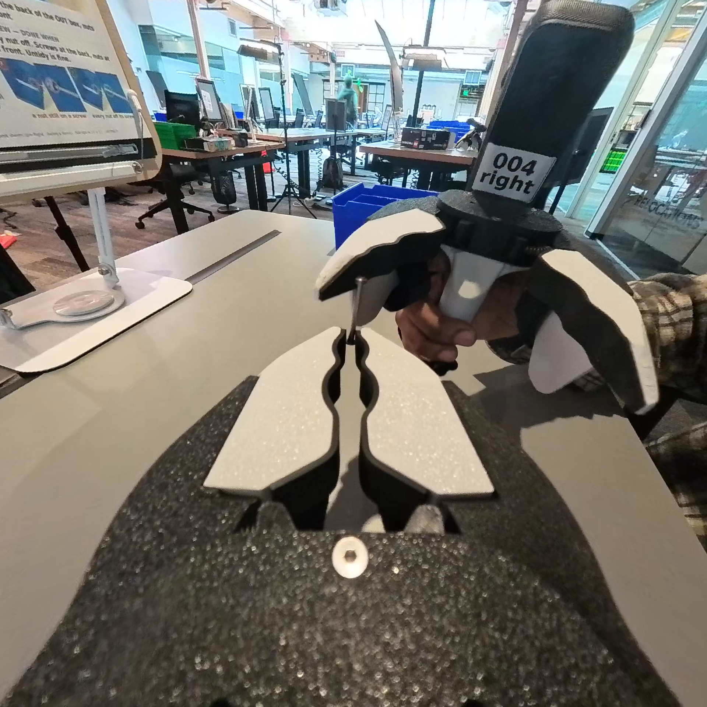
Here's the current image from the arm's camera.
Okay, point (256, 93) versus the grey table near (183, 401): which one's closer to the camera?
grey table near (183, 401)

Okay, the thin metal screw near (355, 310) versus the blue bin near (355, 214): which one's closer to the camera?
thin metal screw

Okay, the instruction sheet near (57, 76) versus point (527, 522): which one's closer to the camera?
point (527, 522)

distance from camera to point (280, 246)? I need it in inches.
24.8

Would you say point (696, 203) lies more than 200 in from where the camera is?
No

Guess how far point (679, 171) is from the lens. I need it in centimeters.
255.3

